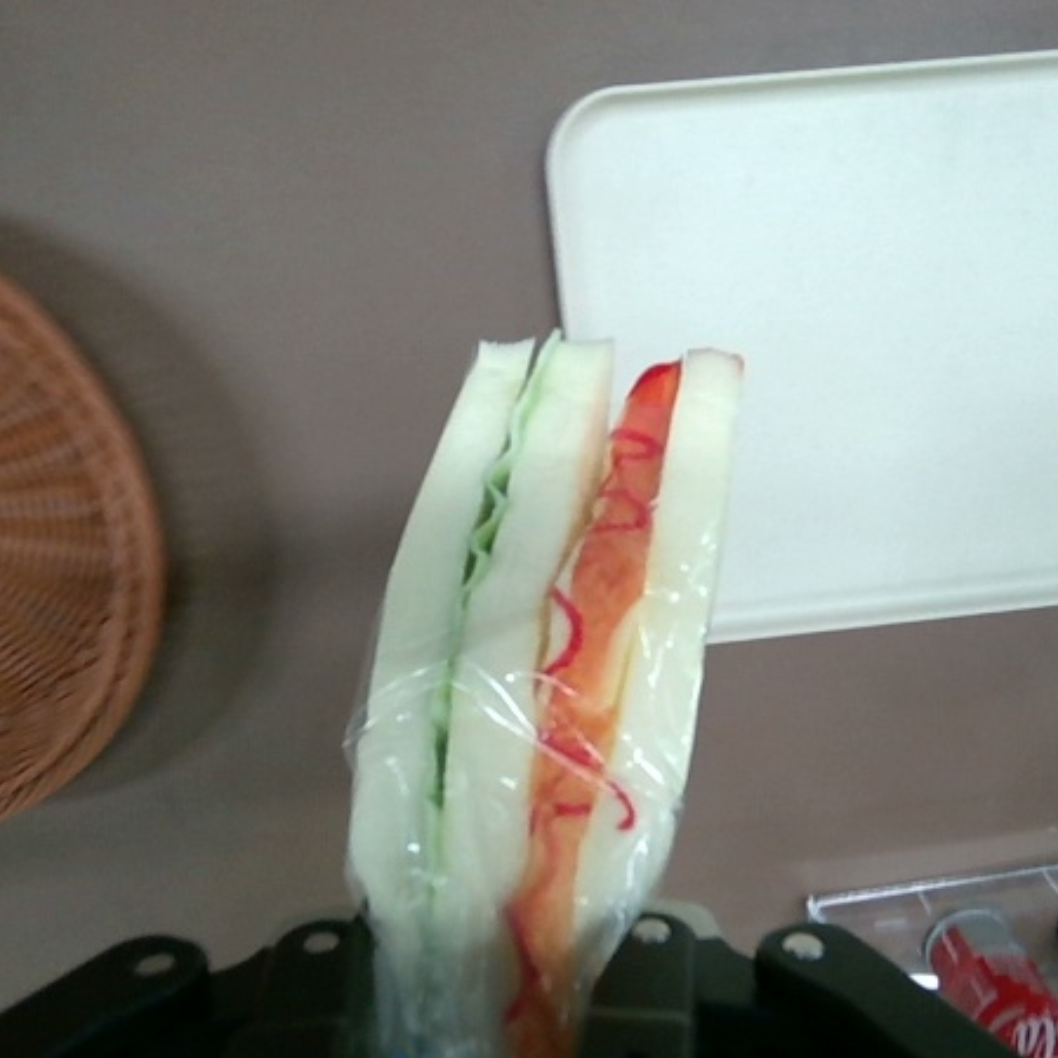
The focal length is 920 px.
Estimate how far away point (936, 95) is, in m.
0.42
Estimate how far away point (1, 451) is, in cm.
42.4
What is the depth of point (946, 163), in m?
0.43
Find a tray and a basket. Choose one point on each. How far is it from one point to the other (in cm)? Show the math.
Tray: pixel (1023, 288), depth ≈ 44.5 cm
Basket: pixel (17, 564), depth ≈ 43.9 cm
Offset in the image plane ≈ 50.7 cm
Depth offset = 44.5 − 43.9 = 0.6 cm
Total distance = √(offset in the image plane² + depth offset²) = √(50.7² + 0.6²) = 50.7 cm
